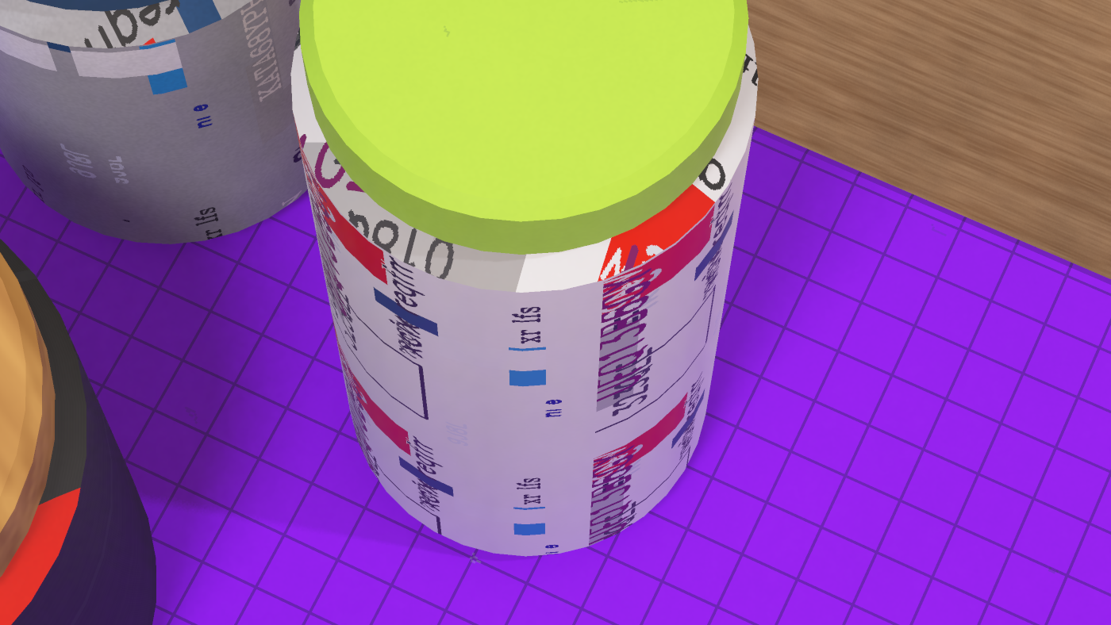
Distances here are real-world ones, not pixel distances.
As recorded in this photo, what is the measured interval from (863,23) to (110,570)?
912 millimetres

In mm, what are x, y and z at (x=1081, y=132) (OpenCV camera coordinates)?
(245, -84, 1285)

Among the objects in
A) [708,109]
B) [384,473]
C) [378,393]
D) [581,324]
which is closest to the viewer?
[708,109]

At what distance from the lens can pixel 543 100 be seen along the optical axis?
360 millimetres

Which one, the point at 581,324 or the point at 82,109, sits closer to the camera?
the point at 581,324

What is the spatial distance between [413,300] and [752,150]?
15.2 centimetres

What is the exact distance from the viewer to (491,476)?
1.465 ft

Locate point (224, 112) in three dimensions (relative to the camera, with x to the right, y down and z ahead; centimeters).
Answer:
(-5.6, -3.4, 46.5)

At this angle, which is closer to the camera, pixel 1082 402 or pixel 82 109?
pixel 82 109

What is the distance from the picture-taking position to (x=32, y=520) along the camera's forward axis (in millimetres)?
401

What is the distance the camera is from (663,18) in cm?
36.4

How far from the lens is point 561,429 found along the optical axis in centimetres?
42.5

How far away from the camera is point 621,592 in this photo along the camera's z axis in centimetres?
49.1

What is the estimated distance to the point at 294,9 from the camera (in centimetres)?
45.4

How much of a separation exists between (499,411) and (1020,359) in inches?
5.15

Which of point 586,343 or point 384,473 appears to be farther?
point 384,473

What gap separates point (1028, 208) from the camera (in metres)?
1.271

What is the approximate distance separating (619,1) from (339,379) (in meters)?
0.157

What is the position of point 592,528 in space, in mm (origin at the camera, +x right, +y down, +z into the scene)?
(6, 38, 478)

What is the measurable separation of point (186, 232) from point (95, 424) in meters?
0.090

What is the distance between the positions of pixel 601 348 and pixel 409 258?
38mm

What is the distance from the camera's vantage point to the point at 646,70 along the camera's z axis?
1.186 ft

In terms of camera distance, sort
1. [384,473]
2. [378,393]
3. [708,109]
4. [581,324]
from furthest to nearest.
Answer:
[384,473]
[378,393]
[581,324]
[708,109]
